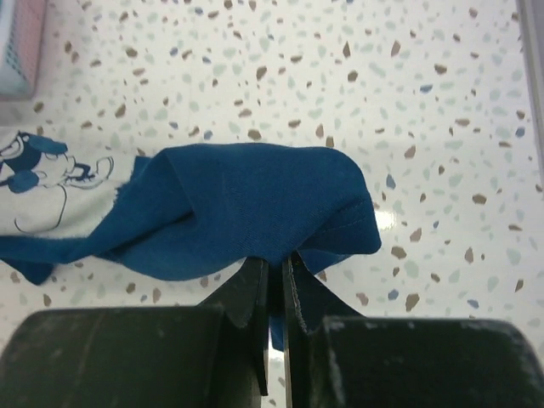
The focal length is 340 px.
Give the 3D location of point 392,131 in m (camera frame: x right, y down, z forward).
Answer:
(0.165, -0.114, 0.486)

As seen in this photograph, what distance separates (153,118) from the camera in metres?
0.517

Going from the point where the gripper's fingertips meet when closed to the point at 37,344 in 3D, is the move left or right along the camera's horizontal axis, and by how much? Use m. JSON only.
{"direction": "left", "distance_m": 0.022}

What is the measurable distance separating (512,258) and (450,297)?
9.9cm

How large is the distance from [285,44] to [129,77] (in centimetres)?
25.4

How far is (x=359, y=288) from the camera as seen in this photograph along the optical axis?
1.483 feet

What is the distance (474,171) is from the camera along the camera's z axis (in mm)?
468

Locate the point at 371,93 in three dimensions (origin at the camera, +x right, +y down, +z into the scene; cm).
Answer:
(13.8, -17.4, 49.9)

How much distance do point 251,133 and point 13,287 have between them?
16.47 inches

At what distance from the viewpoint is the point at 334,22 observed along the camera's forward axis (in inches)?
20.59

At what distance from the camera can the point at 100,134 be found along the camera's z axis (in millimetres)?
519

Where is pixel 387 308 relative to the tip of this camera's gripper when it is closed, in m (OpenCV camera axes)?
(0.146, 0.114, 0.295)

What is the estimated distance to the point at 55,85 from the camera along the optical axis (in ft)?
1.771

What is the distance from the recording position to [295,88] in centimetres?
50.8

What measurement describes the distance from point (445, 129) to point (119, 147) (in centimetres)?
48.9

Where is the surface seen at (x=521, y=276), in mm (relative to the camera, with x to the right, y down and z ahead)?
(323, 90, 440)

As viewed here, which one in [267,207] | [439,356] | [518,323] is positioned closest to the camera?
[439,356]

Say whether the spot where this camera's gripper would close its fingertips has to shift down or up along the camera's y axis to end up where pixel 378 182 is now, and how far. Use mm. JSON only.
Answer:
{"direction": "up", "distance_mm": 56}

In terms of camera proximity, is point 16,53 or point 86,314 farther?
point 16,53

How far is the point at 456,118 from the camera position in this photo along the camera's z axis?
1.583 feet

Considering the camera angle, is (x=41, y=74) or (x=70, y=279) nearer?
(x=70, y=279)

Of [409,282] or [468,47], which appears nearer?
[409,282]

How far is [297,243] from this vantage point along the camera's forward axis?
0.136 meters

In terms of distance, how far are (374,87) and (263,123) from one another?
0.572 feet

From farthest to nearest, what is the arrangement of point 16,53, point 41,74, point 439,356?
point 41,74, point 16,53, point 439,356

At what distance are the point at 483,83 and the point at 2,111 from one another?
0.755 meters

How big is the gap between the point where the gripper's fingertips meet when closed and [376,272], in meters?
0.339
